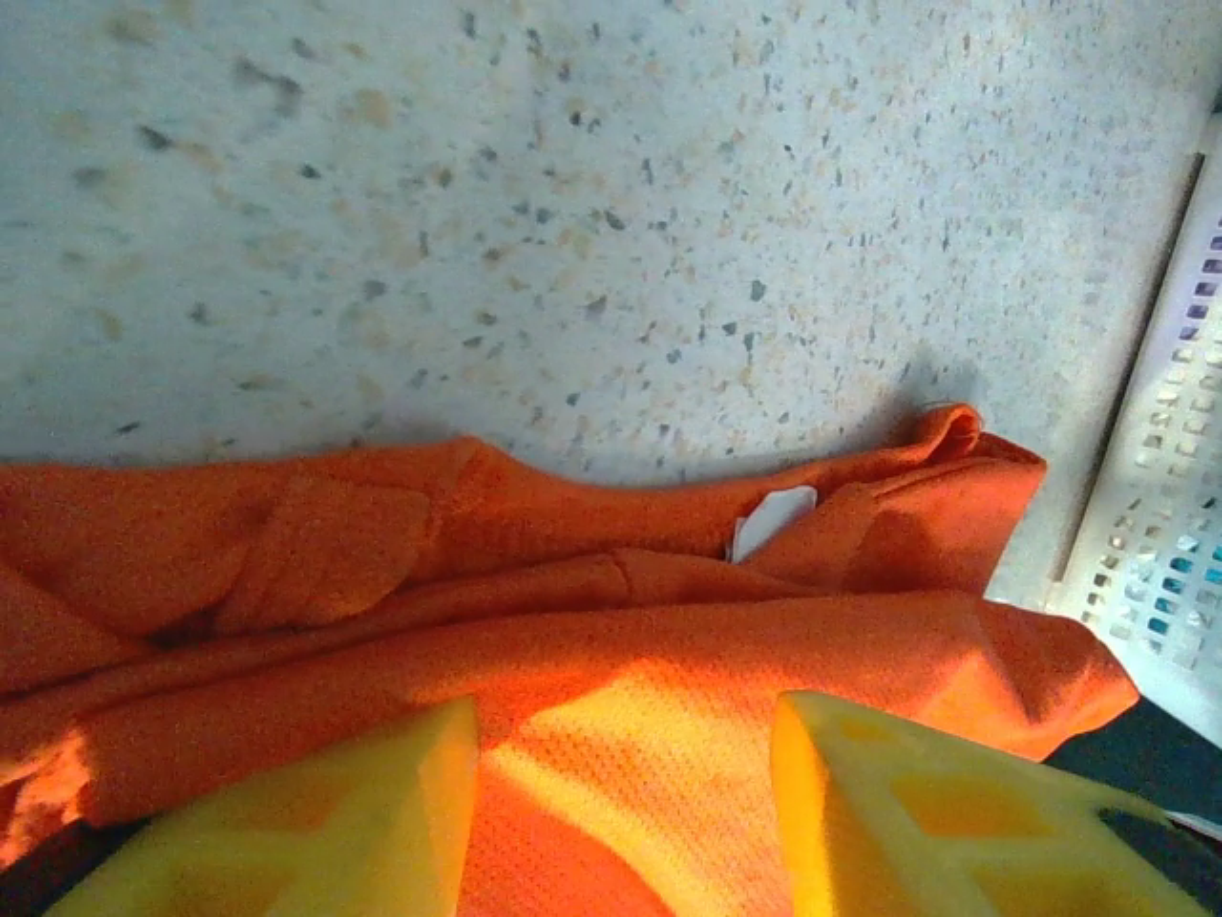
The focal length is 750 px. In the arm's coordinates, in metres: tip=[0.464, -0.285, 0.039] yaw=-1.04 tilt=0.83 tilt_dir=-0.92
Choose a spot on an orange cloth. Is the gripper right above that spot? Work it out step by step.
Orange cloth: at (214, 621)
Where the gripper would land: (572, 698)
Offset right in the picture ≈ -0.036 m
Offset up in the picture ≈ 0.023 m
Picture right, in the arm's axes = (cos(yaw), sin(yaw)) = (cos(-1.04), sin(-1.04)) = (0.506, -0.862)
Picture up, in the arm's axes = (-sin(yaw), cos(yaw)) = (0.862, 0.506)
Move = offset right * picture right + offset up * picture up = -0.036 * (0.506, -0.862) + 0.023 * (0.862, 0.506) = (0.002, 0.043) m
New position = tip + move = (0.464, -0.285) + (0.002, 0.043) = (0.466, -0.242) m
Distance to move = sqrt(0.002^2 + 0.043^2) = 0.043 m
Lined up (within 0.02 m)? 0.043 >= 0.02, so no
